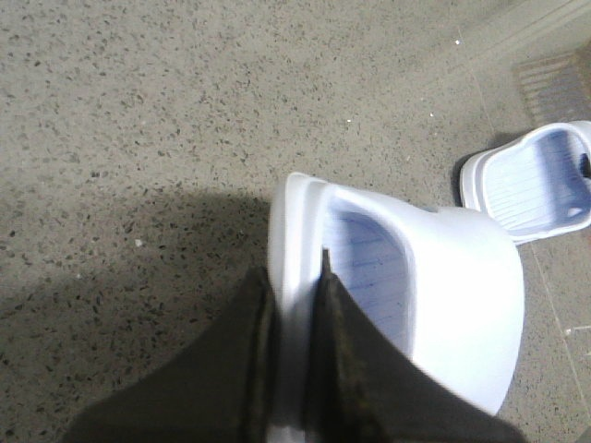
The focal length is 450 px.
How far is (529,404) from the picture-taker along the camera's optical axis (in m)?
0.339

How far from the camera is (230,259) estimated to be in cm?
21.6

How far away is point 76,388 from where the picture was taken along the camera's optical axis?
16.1 centimetres

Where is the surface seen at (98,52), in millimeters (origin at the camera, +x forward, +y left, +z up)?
(206, 89, 67)

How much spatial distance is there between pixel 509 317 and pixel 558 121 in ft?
1.608

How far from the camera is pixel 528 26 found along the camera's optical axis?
2.054 feet

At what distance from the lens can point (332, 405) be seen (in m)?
0.078

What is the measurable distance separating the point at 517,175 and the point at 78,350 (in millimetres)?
380

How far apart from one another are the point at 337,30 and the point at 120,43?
0.171 metres

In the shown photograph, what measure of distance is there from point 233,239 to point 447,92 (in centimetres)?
28.0

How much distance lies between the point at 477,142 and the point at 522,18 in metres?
0.309

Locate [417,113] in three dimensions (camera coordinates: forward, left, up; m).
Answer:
(0.368, -0.099, 0.071)

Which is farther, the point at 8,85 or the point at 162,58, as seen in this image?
the point at 162,58

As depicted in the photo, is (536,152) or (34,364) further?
(536,152)

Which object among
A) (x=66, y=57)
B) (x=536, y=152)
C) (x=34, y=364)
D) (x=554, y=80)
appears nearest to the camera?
(x=34, y=364)

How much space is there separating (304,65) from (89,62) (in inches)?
5.43

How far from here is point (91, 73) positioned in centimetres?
20.1

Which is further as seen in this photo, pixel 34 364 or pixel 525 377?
pixel 525 377

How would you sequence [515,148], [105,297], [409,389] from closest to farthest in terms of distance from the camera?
1. [409,389]
2. [105,297]
3. [515,148]

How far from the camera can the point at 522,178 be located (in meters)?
0.416

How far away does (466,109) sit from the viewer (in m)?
0.427

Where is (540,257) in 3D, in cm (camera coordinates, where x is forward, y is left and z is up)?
(42.8, -22.9, -5.3)

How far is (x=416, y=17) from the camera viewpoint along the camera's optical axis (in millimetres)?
419
